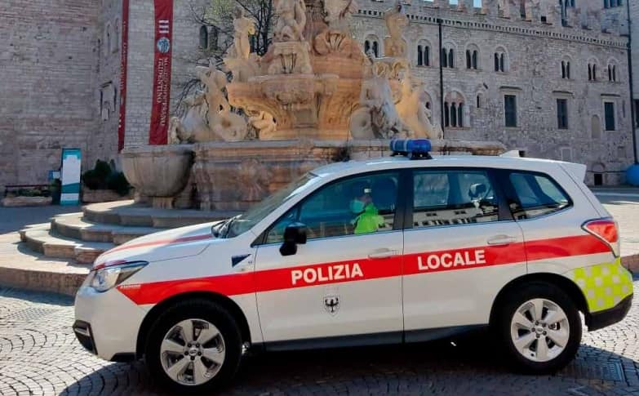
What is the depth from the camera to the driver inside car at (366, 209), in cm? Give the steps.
Opposite edges: (368, 185), (368, 233)
True span parallel to the image plane ≈ 34.1 cm
Apparent span = 233 - 185 = 48 px
Focal length ≈ 500 px
Depth = focal length · true span / apparent span = 500 · 34.1 / 48 = 355.2 cm
